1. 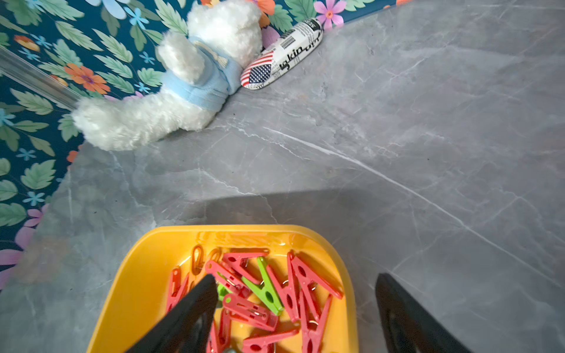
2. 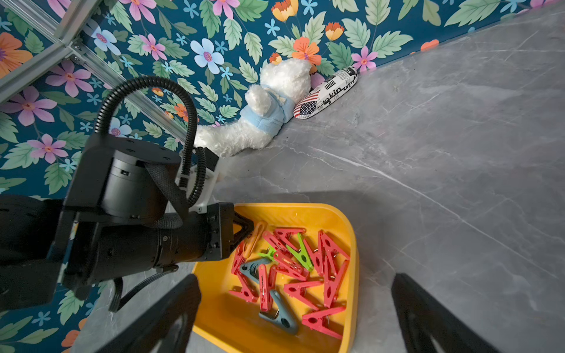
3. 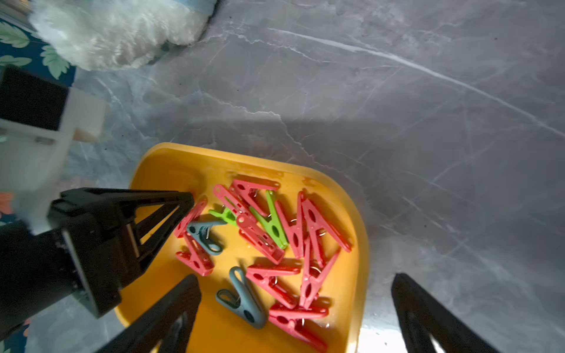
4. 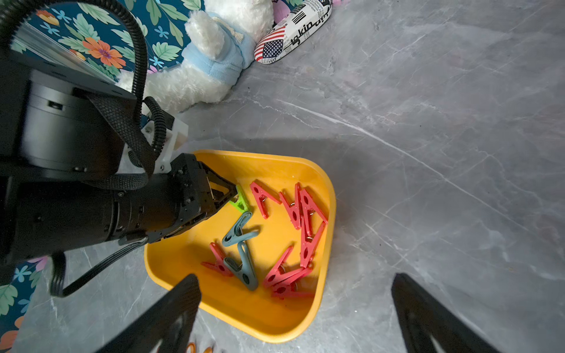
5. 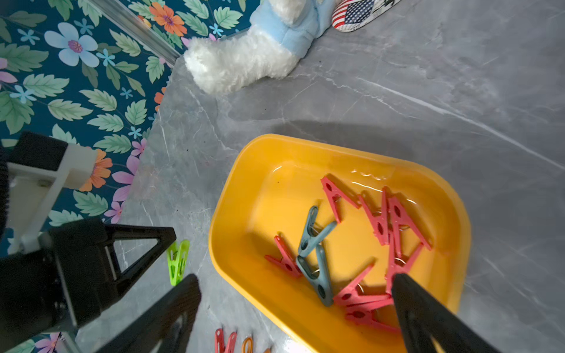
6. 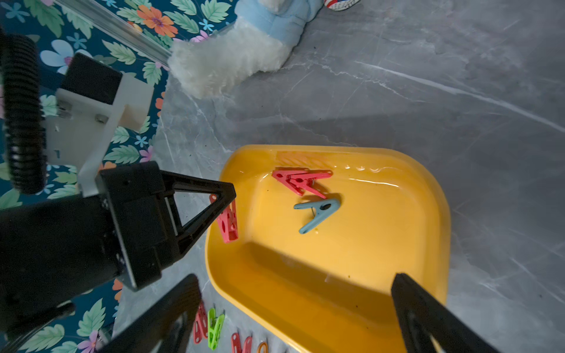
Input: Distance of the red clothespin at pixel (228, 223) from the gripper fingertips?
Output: Something like 5.9 inches.
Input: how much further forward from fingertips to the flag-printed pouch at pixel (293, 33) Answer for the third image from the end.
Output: 13.5 inches in the pointing direction.
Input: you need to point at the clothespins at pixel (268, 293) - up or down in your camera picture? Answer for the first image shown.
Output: Down, as the camera sees it.
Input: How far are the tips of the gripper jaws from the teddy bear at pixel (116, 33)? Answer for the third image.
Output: The fingertips are 11.7 inches from the teddy bear at pixel (116, 33).
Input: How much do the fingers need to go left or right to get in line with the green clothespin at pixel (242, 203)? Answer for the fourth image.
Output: That's 2.9 inches left.
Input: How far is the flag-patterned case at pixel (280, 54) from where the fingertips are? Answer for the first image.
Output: approx 12.5 inches
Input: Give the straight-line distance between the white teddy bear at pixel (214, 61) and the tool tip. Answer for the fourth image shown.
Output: Close to 13.4 inches.
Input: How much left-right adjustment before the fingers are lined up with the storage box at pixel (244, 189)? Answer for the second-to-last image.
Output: My estimate is 2.6 inches left.
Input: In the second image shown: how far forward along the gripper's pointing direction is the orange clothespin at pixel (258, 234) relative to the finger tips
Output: It's 7.7 inches.
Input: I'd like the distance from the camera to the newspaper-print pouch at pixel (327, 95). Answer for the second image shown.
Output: Maybe 16.7 inches.
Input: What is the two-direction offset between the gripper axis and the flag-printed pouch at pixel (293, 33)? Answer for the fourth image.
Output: You'd go 0.1 inches right and 5.3 inches up.
